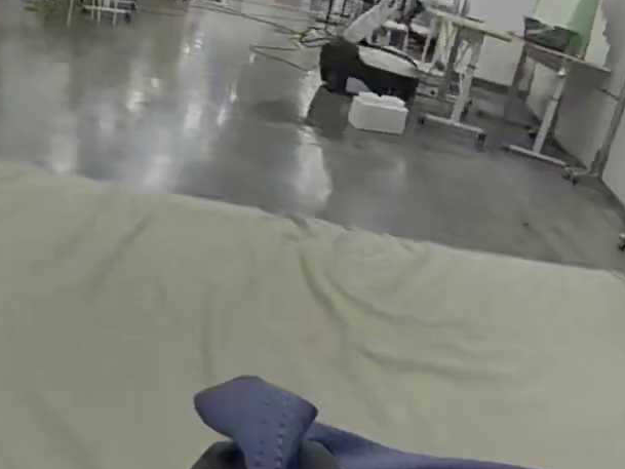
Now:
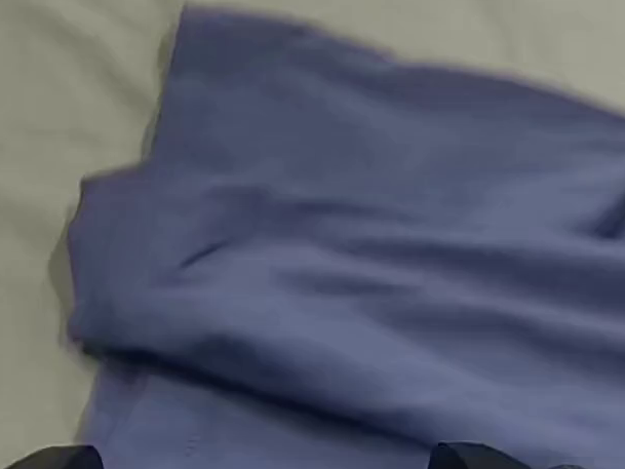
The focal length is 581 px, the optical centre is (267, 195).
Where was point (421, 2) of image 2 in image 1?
out of view
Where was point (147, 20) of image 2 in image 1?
out of view
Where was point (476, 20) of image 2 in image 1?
out of view
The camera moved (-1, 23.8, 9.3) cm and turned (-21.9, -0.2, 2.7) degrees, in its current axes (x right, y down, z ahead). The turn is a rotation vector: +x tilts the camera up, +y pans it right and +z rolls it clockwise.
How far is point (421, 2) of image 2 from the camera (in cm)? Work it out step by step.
Same point in image 1: out of view, so can't triangulate
Depth ≈ 35.0 cm
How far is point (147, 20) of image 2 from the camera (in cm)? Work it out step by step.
Same point in image 1: out of view, so can't triangulate
Depth ≈ 27.7 cm
